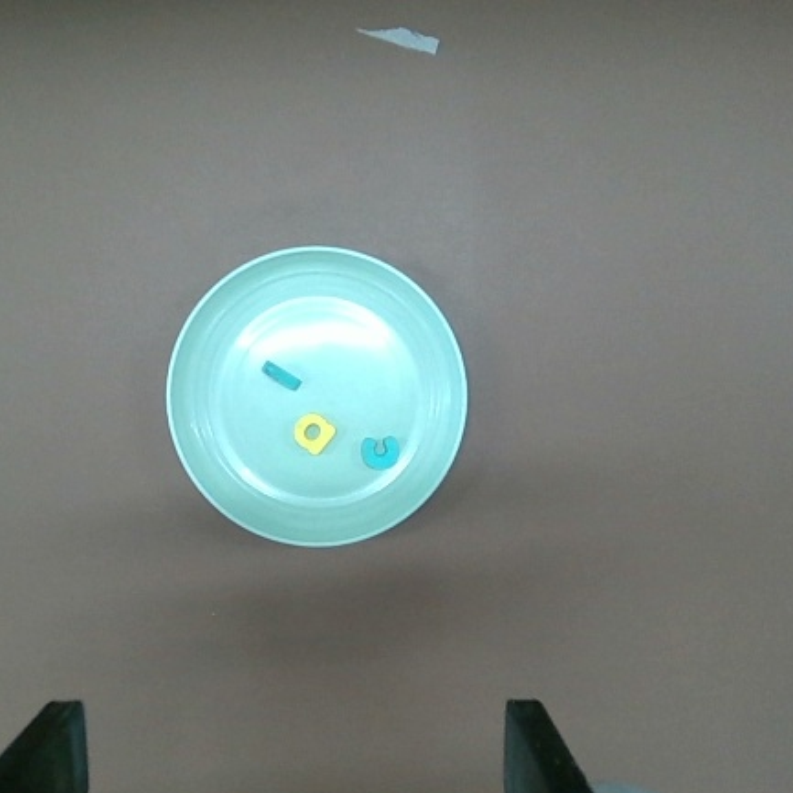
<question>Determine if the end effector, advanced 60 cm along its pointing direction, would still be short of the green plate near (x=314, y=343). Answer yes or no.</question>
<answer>No</answer>
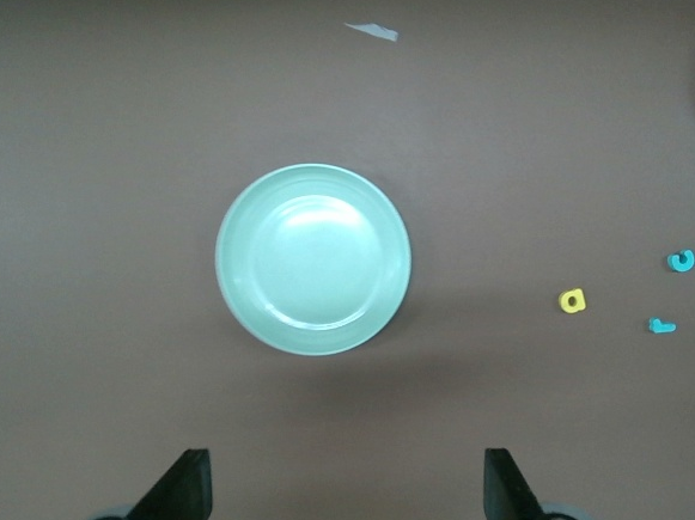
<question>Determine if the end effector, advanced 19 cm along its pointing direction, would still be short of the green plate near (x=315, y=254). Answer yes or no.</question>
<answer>Yes</answer>
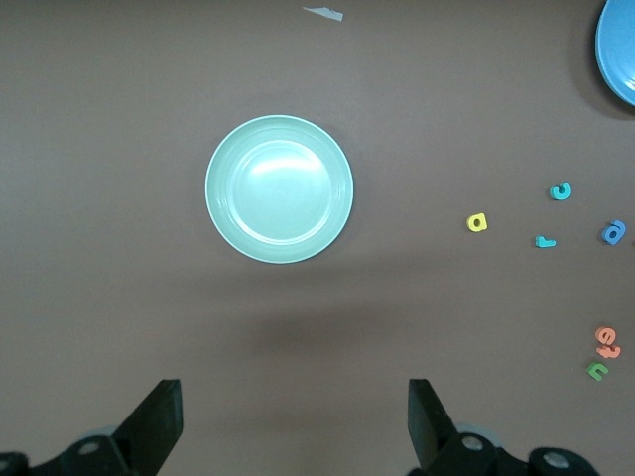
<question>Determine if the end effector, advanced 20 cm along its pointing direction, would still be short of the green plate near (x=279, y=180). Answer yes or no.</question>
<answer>Yes</answer>
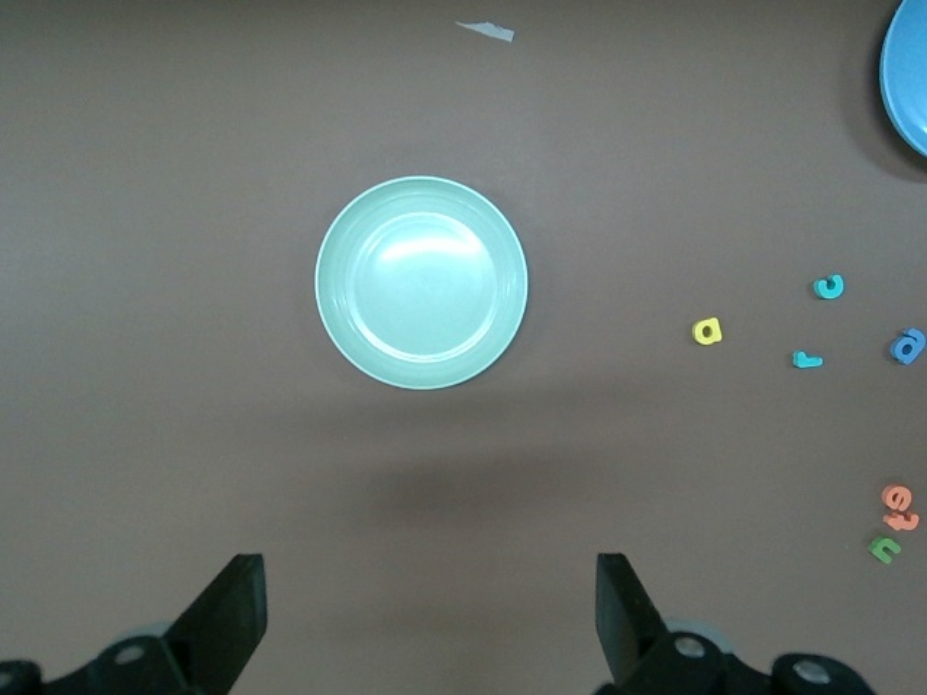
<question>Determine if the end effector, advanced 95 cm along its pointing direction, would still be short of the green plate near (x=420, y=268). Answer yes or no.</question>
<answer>No</answer>
